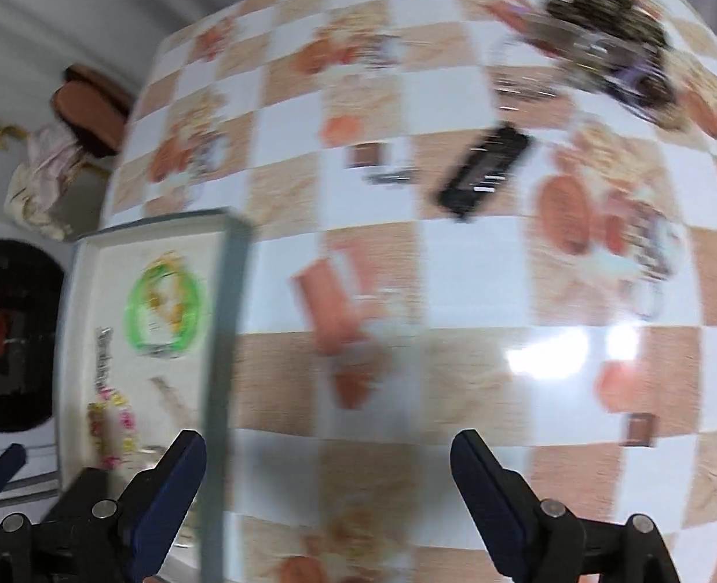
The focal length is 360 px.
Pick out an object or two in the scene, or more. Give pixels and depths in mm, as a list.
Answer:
- tray (221,351): 219 mm
- black hair clip (485,171): 207 mm

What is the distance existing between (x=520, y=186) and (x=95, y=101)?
81.1 cm

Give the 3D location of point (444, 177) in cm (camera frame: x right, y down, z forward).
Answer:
(5.6, -7.5, 21.9)

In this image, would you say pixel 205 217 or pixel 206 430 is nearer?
pixel 206 430

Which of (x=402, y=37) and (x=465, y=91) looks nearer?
(x=465, y=91)

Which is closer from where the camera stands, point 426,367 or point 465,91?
point 426,367

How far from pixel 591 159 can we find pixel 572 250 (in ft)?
0.236

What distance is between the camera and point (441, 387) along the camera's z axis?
195 millimetres

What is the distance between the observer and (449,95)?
0.231m

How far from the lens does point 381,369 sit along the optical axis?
8.15 inches

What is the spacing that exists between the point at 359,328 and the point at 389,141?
0.132m

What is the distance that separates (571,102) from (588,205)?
3.46 inches

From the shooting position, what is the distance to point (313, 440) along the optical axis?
0.210 m

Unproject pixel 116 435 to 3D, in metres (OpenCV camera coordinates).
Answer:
(-0.222, 0.126, 0.252)

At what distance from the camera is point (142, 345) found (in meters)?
0.258

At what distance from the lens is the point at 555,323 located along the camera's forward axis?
0.182 meters

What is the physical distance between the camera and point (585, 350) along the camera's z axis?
0.174 metres

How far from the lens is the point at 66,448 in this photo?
253 mm
